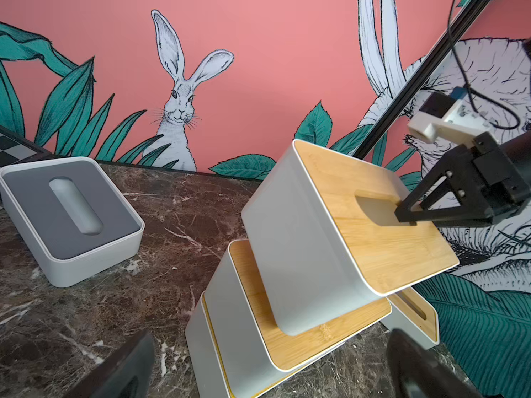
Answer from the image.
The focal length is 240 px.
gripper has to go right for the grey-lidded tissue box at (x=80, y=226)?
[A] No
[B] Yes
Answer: [A]
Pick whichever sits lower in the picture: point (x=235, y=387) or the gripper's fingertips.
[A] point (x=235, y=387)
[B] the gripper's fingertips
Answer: [A]
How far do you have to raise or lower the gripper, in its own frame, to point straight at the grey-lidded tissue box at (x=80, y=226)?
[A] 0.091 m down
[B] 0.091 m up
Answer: [A]
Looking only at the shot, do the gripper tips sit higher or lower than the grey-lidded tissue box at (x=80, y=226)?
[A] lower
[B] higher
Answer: [A]
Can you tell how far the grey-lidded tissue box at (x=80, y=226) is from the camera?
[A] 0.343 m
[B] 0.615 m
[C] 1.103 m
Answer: [A]
